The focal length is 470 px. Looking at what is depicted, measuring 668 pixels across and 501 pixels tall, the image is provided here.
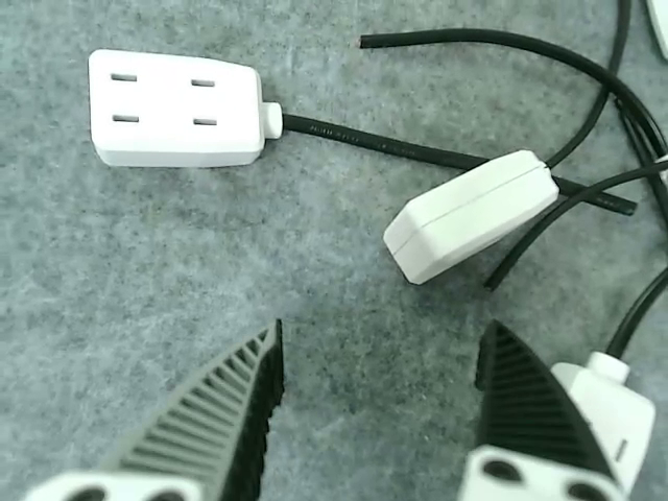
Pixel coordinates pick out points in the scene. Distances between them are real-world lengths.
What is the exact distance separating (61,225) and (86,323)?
3.2cm

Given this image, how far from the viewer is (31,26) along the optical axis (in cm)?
15.9

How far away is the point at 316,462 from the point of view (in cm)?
14.9

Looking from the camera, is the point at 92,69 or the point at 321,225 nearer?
the point at 92,69

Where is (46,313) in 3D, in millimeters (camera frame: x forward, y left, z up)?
(147, 89, -20)

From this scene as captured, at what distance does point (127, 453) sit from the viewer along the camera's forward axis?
0.259ft

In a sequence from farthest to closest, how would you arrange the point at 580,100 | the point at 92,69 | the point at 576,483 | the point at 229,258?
the point at 580,100, the point at 229,258, the point at 92,69, the point at 576,483

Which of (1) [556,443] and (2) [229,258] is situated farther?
(2) [229,258]

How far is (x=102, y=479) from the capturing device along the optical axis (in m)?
0.071

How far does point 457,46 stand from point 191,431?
0.160 m

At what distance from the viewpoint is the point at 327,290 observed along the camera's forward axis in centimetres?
15.8

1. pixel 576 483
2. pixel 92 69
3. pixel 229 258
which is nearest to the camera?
pixel 576 483

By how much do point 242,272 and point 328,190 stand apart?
0.133 feet

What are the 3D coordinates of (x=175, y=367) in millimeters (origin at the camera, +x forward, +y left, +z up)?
(148, 49, -37)

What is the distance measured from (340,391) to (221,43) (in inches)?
4.97

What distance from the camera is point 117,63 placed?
13.5cm

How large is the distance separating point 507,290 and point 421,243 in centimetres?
4.9

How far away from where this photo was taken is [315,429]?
0.151 metres

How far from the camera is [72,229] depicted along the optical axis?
0.151m

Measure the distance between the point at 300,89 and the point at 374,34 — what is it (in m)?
0.035

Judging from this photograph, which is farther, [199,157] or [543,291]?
[543,291]

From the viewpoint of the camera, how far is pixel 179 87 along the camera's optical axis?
14.0cm

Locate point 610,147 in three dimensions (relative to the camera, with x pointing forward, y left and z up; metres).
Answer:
(0.179, -0.105, 0.039)
